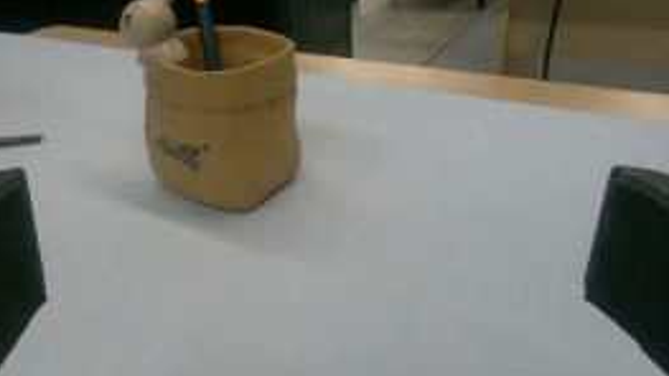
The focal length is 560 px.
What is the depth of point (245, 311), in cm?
22.7
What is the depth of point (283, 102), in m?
0.275
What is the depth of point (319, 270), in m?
0.244
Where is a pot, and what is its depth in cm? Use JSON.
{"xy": [225, 118], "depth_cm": 26.0}
